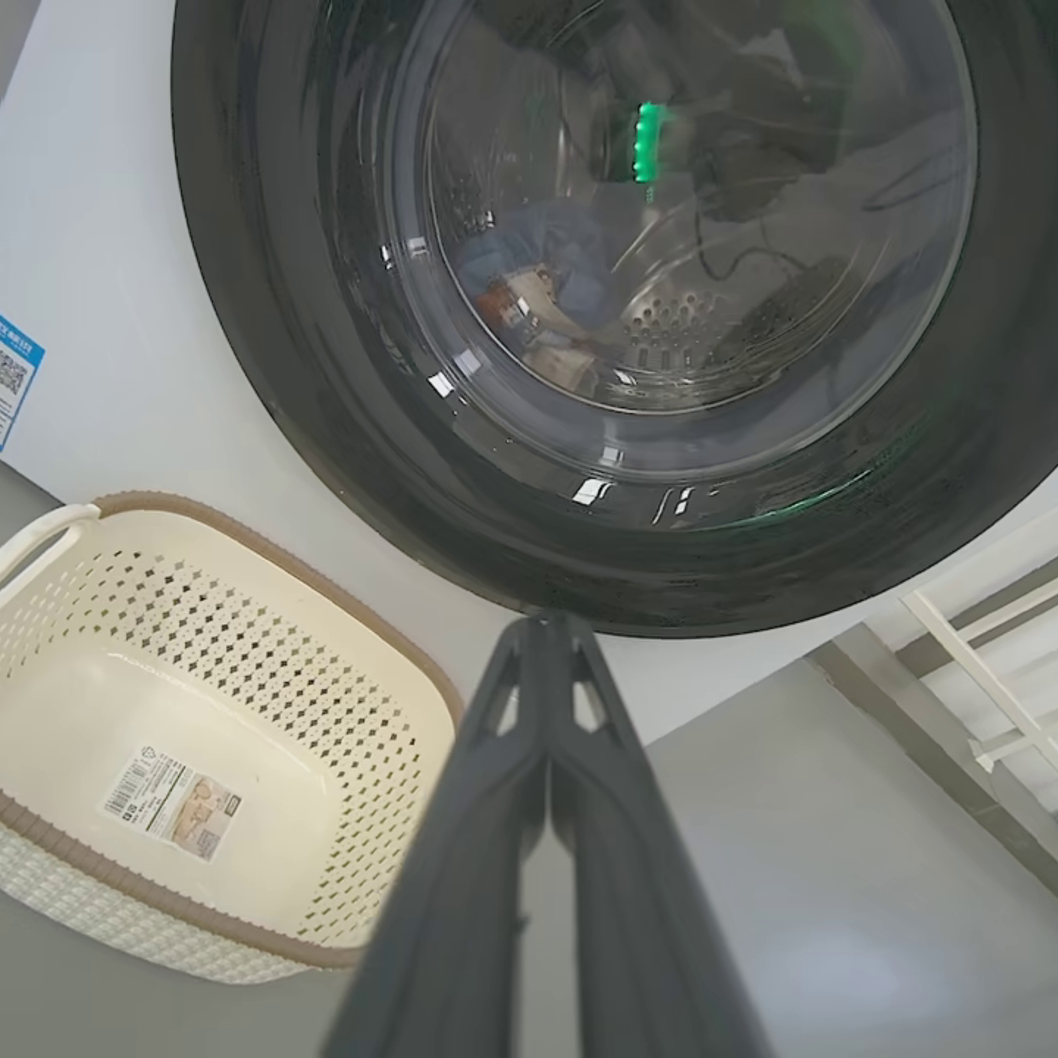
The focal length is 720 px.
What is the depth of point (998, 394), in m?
0.338
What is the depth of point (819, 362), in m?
0.383
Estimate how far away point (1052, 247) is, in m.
0.305
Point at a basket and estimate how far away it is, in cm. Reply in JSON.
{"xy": [185, 722], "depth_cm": 48.5}
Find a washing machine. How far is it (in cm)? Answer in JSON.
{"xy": [420, 225], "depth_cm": 37.9}
